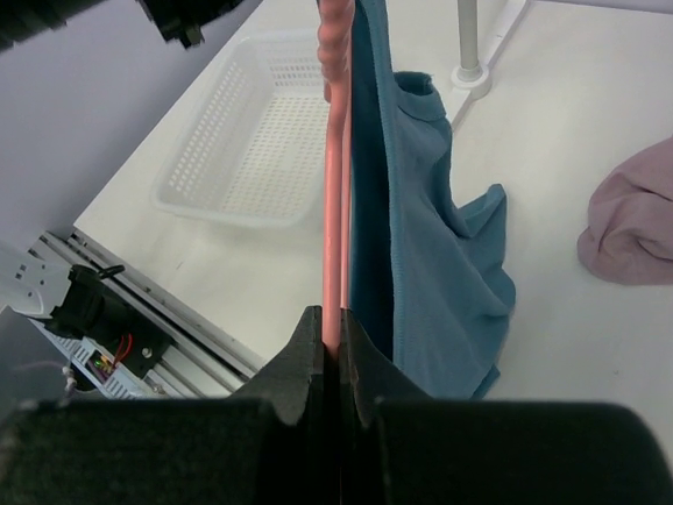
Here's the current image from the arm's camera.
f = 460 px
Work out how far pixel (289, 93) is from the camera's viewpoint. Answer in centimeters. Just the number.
80.1
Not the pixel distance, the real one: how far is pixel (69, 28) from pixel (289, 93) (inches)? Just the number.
14.8
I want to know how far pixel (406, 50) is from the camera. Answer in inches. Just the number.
30.3
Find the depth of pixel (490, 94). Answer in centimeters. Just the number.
67.2
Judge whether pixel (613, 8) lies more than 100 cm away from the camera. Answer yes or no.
no
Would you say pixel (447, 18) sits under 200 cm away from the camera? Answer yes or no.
yes
